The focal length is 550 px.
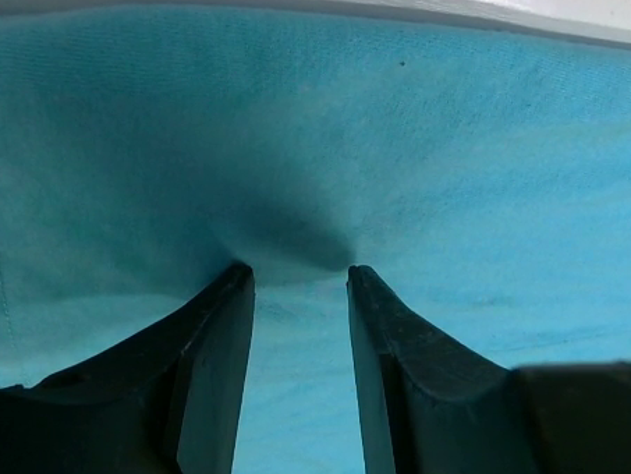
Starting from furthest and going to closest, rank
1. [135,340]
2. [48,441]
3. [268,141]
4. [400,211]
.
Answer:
[400,211] → [268,141] → [135,340] → [48,441]

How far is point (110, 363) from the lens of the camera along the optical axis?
0.265ft

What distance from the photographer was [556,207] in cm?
16.2

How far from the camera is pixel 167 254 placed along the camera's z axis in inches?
5.65

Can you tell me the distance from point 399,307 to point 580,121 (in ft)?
0.240

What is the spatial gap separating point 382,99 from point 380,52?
13 millimetres

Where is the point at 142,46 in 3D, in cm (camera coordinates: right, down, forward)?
(-3.2, -3.6, 10.0)

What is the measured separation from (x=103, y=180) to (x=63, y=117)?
18 millimetres

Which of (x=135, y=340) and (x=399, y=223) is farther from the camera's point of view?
(x=399, y=223)

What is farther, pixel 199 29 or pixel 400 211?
pixel 400 211

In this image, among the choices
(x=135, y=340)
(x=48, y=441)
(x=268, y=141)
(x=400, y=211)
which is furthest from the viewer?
(x=400, y=211)

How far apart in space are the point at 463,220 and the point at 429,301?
36 mm

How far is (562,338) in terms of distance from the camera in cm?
22.3

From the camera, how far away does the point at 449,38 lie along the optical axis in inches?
4.31

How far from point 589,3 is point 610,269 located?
11.3cm

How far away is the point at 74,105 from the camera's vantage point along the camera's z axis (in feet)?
0.349

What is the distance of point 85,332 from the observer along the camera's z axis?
0.157 metres

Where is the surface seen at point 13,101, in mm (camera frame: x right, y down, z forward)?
(-58, -26, 102)

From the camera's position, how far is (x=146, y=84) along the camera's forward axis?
107 mm

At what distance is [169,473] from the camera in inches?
3.10

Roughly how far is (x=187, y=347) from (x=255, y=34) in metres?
0.059

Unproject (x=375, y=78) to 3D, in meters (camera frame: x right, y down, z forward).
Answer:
(0.013, -0.034, 0.117)

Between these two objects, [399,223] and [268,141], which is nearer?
[268,141]
